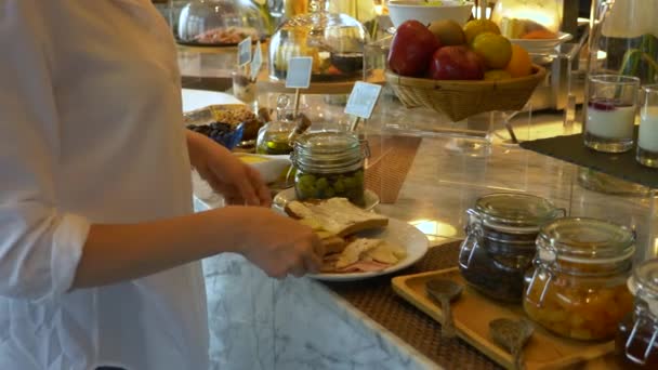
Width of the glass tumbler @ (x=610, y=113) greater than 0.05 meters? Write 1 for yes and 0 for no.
1
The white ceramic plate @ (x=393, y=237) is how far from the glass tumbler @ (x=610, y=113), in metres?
About 0.3 meters.
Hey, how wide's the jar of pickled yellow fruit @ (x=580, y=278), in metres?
About 0.1 meters.
